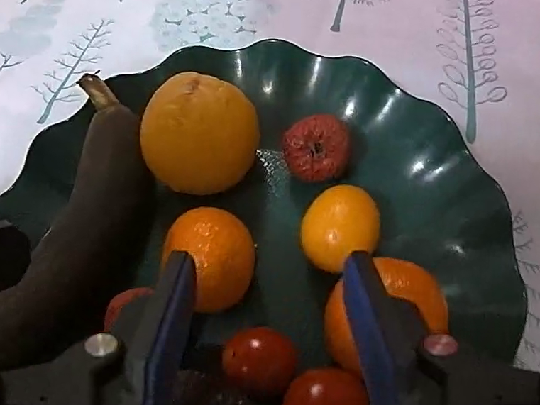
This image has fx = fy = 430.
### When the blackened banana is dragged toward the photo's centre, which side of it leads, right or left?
right

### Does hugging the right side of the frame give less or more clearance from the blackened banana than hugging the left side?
more

